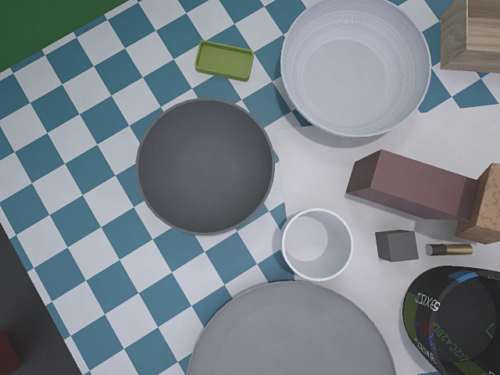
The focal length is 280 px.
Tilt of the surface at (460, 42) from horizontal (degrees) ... 90 degrees
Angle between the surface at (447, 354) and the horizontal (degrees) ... 0 degrees
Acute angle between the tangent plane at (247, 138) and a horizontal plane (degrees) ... 53 degrees
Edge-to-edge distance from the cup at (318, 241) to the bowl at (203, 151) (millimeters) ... 33 millimeters
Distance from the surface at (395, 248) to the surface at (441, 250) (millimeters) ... 69 millimeters
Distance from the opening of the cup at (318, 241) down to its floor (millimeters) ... 64 millimeters
